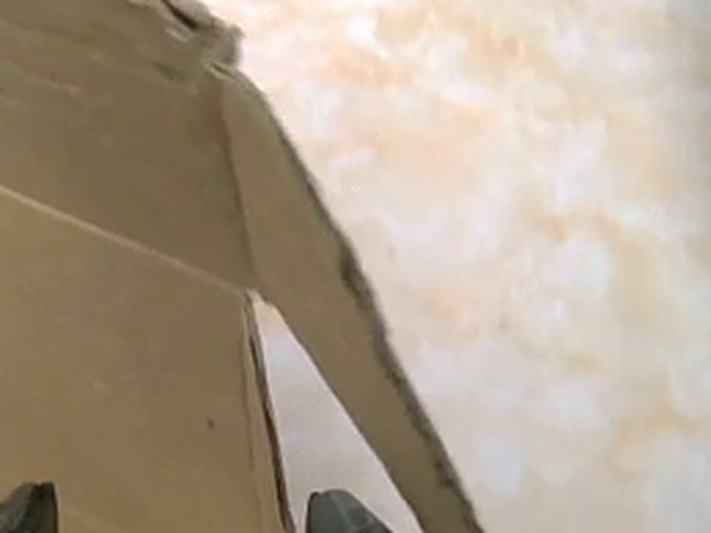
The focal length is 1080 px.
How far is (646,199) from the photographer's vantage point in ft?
1.440

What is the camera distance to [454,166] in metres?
0.444

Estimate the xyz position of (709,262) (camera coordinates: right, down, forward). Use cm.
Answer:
(13.0, 0.0, 42.6)

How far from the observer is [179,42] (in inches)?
4.65

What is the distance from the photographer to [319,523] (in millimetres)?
130

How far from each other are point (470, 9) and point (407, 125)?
6.7 centimetres

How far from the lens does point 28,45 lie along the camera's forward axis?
13.1 cm

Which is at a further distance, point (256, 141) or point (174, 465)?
point (174, 465)

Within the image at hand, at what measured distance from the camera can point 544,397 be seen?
396 mm

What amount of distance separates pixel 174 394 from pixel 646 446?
0.235m

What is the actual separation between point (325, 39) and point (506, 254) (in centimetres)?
12.7

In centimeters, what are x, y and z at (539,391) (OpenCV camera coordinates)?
(6.5, 4.5, 39.7)

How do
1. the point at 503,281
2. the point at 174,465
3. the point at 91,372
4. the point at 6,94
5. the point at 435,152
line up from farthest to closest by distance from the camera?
1. the point at 435,152
2. the point at 503,281
3. the point at 174,465
4. the point at 91,372
5. the point at 6,94

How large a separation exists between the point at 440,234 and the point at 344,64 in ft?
0.300

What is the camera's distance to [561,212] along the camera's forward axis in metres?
0.435

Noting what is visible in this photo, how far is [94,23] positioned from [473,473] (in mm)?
286

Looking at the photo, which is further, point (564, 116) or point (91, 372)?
point (564, 116)

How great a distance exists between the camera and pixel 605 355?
15.94 inches

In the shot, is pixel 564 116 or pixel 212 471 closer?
pixel 212 471

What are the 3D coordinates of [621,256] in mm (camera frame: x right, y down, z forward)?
(99, -3, 425)

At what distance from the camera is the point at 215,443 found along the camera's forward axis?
21.1 centimetres

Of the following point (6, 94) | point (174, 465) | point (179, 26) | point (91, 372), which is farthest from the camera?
point (174, 465)
